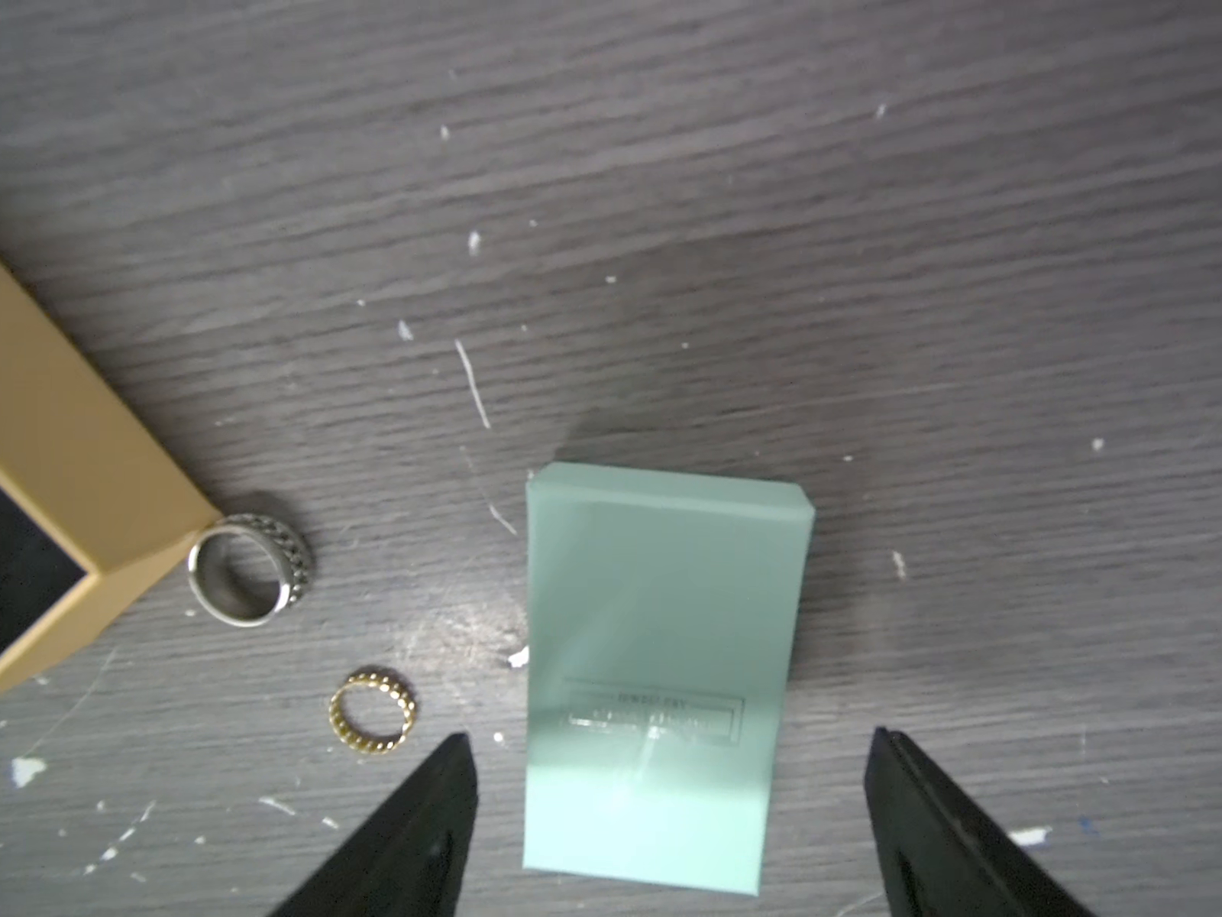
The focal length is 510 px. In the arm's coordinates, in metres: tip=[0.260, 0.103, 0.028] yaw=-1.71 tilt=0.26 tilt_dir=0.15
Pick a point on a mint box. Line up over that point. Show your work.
Mint box: at (660, 617)
Where the gripper would land: (691, 746)
Error right in the picture: about -0.006 m
Error up in the picture: about 0.024 m
Picture right, in the arm's axes = (cos(yaw), sin(yaw)) = (cos(-1.71), sin(-1.71)) = (-0.139, -0.990)
Picture up, in the arm's axes = (-sin(yaw), cos(yaw)) = (0.990, -0.139)
Move = error right * picture right + error up * picture up = -0.006 * (-0.139, -0.990) + 0.024 * (0.990, -0.139) = (0.025, 0.003) m
Target = tip + move = (0.260, 0.103) + (0.025, 0.003) = (0.285, 0.106) m
Distance to move = sqrt(0.025^2 + 0.003^2) = 0.025 m
Already lined up (within 0.02 m)? 0.025 >= 0.02, so no
